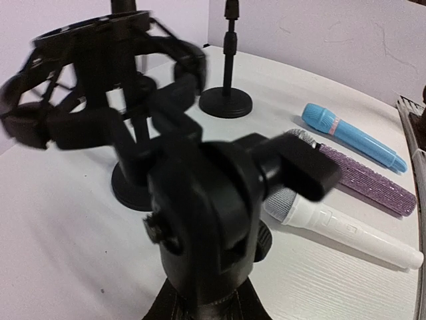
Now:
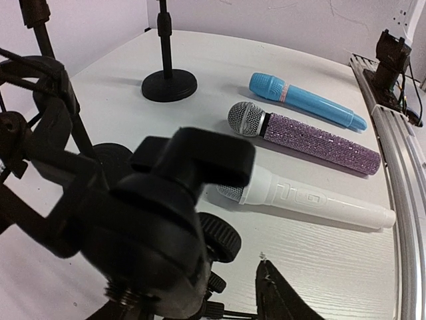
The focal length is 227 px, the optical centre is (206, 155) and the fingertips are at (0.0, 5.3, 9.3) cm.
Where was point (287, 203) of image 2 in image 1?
[327, 229]
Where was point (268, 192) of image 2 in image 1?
[311, 216]
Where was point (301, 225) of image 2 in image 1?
[336, 253]
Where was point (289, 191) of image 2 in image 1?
[330, 218]
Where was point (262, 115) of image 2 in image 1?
[313, 144]
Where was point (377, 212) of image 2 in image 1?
[406, 251]
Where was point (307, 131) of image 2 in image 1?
[353, 165]
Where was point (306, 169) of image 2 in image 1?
[347, 201]
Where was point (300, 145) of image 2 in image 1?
[344, 178]
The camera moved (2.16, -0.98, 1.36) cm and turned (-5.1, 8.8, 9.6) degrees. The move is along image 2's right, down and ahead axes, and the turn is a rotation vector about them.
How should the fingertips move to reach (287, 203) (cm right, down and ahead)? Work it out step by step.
Match in image 1: (327, 229)
Lens distortion: too large to triangulate
Depth by eye ≈ 23.1 cm
Right of the camera ≈ 8.7 cm
Down from the camera ≈ 5.1 cm
Offset = (right, down, depth) − fingertips = (8.7, 5.1, 23.1) − (0.0, 5.3, 9.3) = (8.7, -0.2, 13.8) cm
Would closing now pinch that exact spot? no
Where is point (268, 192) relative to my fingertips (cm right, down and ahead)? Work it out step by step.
Match in image 1: (311, 216)
Lens distortion: too large to triangulate
Depth by eye ≈ 23.1 cm
Right of the camera ≈ 6.5 cm
Down from the camera ≈ 3.8 cm
Offset = (right, down, depth) − fingertips = (6.5, 3.8, 23.1) − (0.0, 5.3, 9.3) = (6.5, -1.5, 13.8) cm
Would closing now pinch that exact spot? no
